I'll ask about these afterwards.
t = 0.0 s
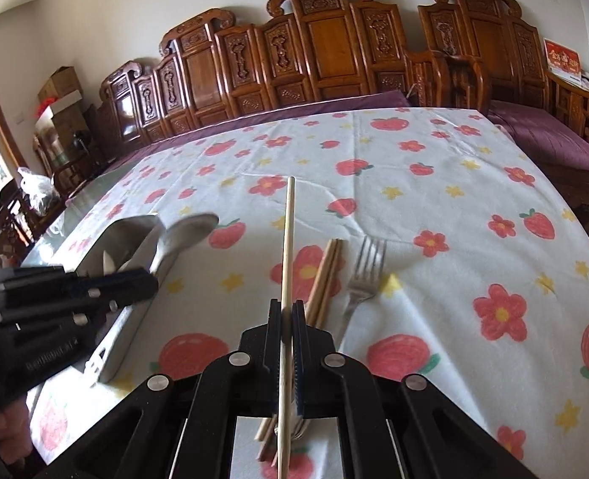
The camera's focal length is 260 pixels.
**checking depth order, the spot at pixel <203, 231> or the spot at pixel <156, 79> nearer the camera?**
The spot at pixel <203, 231> sits closer.

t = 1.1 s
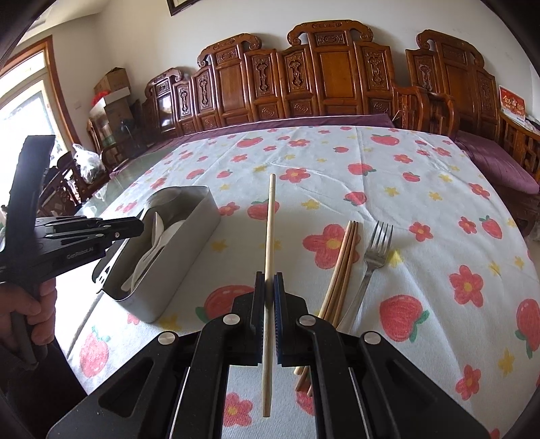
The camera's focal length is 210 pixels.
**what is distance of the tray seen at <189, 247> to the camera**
It's 250 mm away.

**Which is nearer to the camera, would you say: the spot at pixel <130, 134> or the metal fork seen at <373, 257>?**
Should be the metal fork seen at <373, 257>.

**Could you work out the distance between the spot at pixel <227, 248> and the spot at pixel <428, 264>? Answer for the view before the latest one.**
~213 mm

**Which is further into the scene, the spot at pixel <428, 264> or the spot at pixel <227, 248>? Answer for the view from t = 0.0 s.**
It's the spot at pixel <227, 248>.

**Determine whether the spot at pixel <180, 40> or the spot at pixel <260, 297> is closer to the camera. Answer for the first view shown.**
The spot at pixel <260, 297>.

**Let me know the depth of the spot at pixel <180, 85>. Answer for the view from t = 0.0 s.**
1213 mm from the camera.

